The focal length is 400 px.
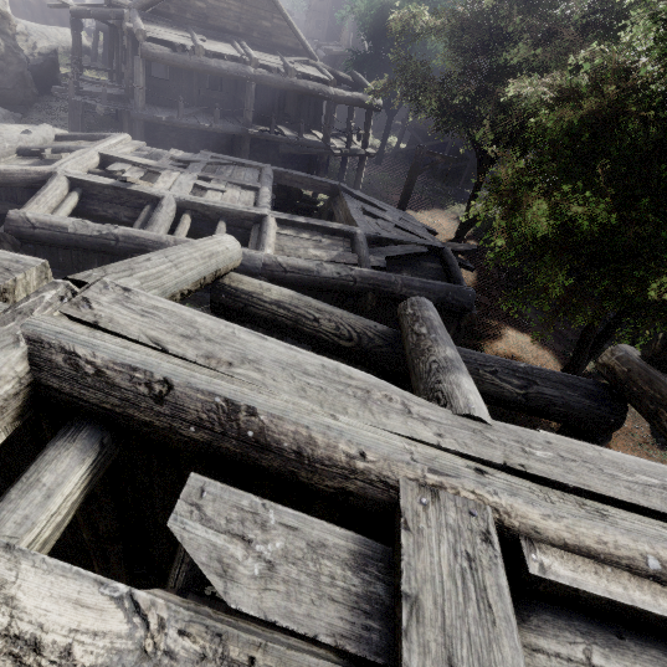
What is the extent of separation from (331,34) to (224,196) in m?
60.7

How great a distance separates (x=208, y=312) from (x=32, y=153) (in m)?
8.84

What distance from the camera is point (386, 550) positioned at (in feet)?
5.00

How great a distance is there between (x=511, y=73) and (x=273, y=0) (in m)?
11.2

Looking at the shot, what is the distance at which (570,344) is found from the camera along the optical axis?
633 inches

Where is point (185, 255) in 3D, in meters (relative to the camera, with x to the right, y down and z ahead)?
(-1.19, -0.62, 3.15)

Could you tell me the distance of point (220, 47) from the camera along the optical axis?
17.2 meters

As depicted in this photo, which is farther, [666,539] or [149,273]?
[149,273]

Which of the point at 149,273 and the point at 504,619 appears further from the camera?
the point at 149,273

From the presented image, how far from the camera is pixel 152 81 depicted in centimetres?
1767

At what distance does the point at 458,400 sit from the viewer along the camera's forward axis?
2.24 meters

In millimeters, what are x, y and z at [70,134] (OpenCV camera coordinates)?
(-7907, -5926, 11680)

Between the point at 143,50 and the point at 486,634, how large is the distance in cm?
2004

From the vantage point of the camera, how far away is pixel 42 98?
22769 mm

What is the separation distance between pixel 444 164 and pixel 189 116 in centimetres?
2204

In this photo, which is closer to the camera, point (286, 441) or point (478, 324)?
point (286, 441)

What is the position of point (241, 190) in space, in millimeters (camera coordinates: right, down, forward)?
(-2484, -3785, 10642)

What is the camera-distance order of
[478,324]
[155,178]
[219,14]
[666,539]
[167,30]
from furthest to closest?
[219,14], [167,30], [478,324], [155,178], [666,539]

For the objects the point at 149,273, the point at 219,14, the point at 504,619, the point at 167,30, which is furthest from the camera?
the point at 219,14

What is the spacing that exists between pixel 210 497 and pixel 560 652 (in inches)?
53.7

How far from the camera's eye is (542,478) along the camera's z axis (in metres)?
1.90

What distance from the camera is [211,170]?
11537 mm

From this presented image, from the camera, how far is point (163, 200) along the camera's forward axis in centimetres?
852
